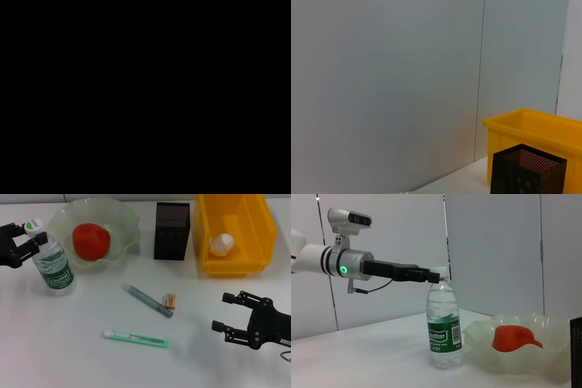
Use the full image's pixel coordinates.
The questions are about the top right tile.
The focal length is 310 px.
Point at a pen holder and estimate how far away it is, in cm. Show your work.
Position in the image: (525, 176)
Endpoints: (492, 171), (564, 178)
Span in the image = √((564 − 492)² + (178 − 171)²) = 72 px
Physical span ≈ 9.6 cm
Distance from the camera = focal length × physical span ÷ span in the image = 310 × 9.6 ÷ 72 = 41.3 cm
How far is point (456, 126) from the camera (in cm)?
60.6
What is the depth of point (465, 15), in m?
0.576
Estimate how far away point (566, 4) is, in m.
0.884
